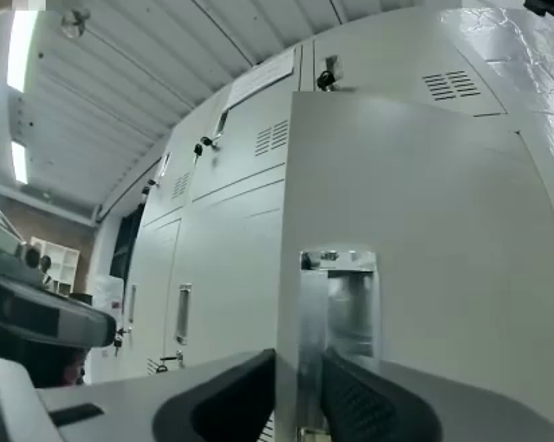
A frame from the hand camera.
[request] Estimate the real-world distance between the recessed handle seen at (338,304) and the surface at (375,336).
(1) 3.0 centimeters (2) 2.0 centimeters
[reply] (1)
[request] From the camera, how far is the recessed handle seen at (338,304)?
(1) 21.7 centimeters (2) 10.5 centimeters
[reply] (2)
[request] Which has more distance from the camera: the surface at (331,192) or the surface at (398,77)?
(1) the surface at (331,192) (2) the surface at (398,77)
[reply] (2)
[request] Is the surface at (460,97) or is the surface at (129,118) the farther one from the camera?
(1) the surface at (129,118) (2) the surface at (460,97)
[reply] (1)
